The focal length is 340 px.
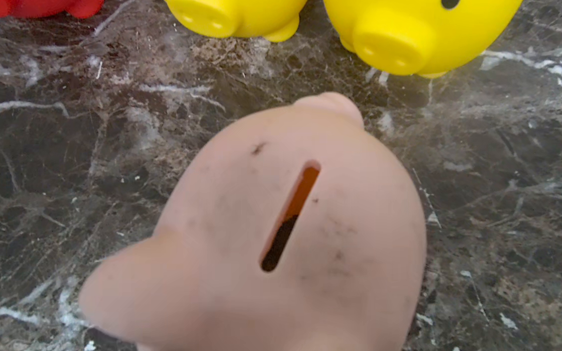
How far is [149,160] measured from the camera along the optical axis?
21.3 cm

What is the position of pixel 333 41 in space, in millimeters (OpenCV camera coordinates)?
(35, -81, 224)

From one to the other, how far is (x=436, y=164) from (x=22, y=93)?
0.894ft

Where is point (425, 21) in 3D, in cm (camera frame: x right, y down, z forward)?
(6.2, -6.1, 14.6)

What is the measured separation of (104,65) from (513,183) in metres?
0.266

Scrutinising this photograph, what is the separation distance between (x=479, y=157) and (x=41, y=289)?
262 mm

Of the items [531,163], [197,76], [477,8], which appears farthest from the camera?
[197,76]

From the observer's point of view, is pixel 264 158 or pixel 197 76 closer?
pixel 264 158

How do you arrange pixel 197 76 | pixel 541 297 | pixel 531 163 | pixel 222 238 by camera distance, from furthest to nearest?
pixel 197 76 > pixel 531 163 > pixel 541 297 > pixel 222 238

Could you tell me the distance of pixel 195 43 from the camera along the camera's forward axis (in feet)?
0.771

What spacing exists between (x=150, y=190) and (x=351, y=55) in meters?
0.148

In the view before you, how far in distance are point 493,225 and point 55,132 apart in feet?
0.892

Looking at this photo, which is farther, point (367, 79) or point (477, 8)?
point (367, 79)

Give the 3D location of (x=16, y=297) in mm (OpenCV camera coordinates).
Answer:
(-152, 66, 196)

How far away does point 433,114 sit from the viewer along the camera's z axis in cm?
20.3

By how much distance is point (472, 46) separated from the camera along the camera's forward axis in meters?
0.156

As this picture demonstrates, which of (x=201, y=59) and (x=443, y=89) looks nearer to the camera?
(x=443, y=89)

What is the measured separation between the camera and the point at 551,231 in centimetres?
17.6

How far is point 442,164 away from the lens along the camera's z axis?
0.632 ft

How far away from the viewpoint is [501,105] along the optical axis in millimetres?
200

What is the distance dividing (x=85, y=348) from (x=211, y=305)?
144 millimetres

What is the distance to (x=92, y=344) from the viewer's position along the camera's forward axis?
184mm

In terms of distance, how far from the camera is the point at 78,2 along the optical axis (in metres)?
0.238
